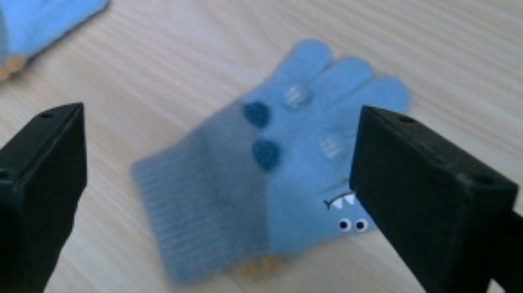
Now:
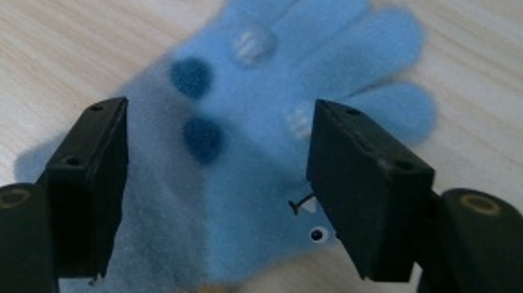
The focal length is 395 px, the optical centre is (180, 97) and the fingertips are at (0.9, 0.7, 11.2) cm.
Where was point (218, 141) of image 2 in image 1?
[275, 157]
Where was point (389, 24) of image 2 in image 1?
[387, 87]
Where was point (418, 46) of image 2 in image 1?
[407, 101]
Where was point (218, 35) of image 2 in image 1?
[273, 88]
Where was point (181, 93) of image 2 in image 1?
[250, 124]
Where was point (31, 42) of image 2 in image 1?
[138, 88]
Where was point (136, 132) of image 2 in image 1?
[217, 149]
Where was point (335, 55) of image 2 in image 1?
[352, 104]
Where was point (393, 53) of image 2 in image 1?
[390, 105]
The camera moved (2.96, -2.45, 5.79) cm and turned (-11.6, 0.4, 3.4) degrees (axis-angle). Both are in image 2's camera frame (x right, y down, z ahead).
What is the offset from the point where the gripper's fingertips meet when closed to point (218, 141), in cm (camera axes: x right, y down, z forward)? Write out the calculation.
In image 1: (275, 157)
Lens distortion: small
Without the rotation = (275, 157) rotated by (11.6, -0.4, -3.4) degrees = (272, 71)
Parallax in y = 71 - 141 = -70 px
Pixels from centre = 71 - 97 = -26 px
Depth = (focal length × move down - pixels from centre × move ahead) / parallax = (395 × (-2.45) - (-26) × 5.79) / (-70) = (-967.75 - (-150.54)) / (-70) = -817.21 / (-70) = 11.7 cm
Right of the camera = (x - centre x) × depth / focal length = (218 - 180) × 11.7 / 395 = 1.1 cm
Down from the camera = (y - centre y) × depth / focal length = (141 - 97) × 11.7 / 395 = 1.3 cm
From the fingertips = (right, down, depth) - fingertips = (1.1, 1.3, 11.7) - (0.9, 0.7, 11.2) = (0.2, 0.6, 0.5) cm
Between the fingers? yes
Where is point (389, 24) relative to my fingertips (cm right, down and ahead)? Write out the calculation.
In image 1: (387, 87)
Lens distortion: small
Without the rotation = (387, 87) rotated by (11.6, -0.4, -3.4) degrees = (386, -7)
Parallax in y = -7 - 24 = -31 px
Pixels from centre = -7 - 97 = -104 px
Depth = (focal length × move down - pixels from centre × move ahead) / parallax = (395 × (-2.45) - (-104) × 5.79) / (-31) = (-967.75 - (-602.16)) / (-31) = -365.59 / (-31) = 11.8 cm
Right of the camera = (x - centre x) × depth / focal length = (389 - 180) × 11.8 / 395 = 6.2 cm
Down from the camera = (y - centre y) × depth / focal length = (24 - 97) × 11.8 / 395 = -2.2 cm
From the fingertips = (right, down, depth) - fingertips = (6.2, -2.2, 11.8) - (0.9, 0.7, 11.2) = (5.3, -2.9, 0.6) cm
Between the fingers? no
